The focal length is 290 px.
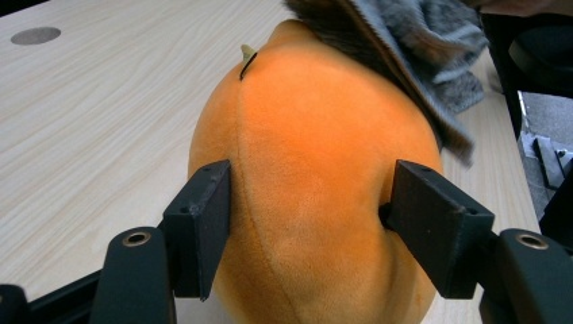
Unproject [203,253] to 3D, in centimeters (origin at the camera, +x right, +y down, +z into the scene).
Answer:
(-2.0, 2.2, 6.9)

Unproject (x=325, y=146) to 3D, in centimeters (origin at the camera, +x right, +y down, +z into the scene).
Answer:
(1.2, -0.5, 9.3)

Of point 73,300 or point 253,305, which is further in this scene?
point 253,305

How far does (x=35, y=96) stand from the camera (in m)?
0.264

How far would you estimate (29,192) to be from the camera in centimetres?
19.3

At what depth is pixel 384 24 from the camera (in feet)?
0.428

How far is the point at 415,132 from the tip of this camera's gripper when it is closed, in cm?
4.8

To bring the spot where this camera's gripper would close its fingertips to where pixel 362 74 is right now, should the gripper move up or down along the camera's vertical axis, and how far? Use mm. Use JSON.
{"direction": "up", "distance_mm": 43}

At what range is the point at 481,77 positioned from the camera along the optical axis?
318 millimetres

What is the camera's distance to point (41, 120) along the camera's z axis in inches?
9.53

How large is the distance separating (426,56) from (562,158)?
1493 millimetres

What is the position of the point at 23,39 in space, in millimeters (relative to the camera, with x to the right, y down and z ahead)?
(-303, -141, 336)

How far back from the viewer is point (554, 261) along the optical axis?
0.058 metres

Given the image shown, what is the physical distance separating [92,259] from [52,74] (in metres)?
0.226

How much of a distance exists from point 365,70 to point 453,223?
7.6 centimetres

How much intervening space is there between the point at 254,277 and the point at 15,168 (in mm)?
222

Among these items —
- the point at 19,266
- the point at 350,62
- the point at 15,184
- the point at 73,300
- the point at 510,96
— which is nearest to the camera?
the point at 73,300

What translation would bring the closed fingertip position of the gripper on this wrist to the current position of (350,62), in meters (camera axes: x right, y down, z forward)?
(0.018, -0.050, 0.012)

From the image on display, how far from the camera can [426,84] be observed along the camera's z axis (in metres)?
0.145

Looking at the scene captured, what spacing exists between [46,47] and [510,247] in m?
0.437

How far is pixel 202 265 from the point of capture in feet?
0.226

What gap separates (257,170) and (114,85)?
259 millimetres

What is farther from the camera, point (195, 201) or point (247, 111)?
point (247, 111)

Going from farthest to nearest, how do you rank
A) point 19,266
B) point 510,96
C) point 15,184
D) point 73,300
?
point 510,96 → point 15,184 → point 19,266 → point 73,300

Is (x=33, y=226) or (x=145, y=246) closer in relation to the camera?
(x=145, y=246)

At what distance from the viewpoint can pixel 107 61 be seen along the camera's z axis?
0.310 metres

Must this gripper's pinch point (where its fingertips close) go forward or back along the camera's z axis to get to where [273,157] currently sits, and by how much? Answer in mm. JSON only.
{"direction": "back", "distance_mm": 23}
